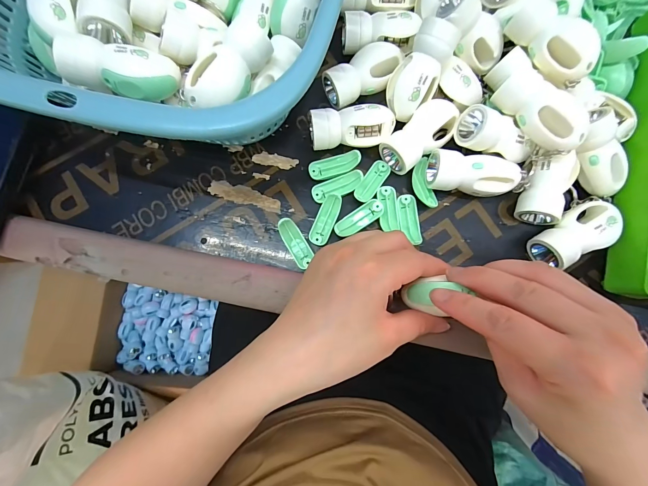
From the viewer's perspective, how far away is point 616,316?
147mm

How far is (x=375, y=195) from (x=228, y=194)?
0.389ft

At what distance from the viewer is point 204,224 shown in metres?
0.240

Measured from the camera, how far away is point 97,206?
0.240 meters

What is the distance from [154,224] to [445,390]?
0.368 metres

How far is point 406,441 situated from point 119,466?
0.758 feet

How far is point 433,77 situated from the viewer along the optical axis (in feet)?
0.727

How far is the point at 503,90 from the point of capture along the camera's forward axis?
0.699 ft

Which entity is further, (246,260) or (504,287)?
(246,260)

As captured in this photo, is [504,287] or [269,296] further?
[269,296]

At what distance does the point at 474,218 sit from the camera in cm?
24.9

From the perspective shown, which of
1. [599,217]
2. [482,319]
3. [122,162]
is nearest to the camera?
[482,319]

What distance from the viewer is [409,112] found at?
23.2 cm

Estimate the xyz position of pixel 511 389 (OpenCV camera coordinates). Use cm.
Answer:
(10.5, 8.2, 16.9)

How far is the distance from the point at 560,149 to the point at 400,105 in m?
0.115

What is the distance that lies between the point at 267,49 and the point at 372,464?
0.332 meters

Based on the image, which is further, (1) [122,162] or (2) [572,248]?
(1) [122,162]

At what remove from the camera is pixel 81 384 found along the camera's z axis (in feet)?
1.720

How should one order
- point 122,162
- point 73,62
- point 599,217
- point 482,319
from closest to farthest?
point 482,319, point 73,62, point 599,217, point 122,162

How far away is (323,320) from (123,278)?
0.157m

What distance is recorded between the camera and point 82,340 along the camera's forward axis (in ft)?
2.335

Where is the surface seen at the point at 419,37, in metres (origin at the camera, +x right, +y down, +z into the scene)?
(0.069, -0.147, 0.217)

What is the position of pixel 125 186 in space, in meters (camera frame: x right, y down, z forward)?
(-0.159, -0.046, 0.243)
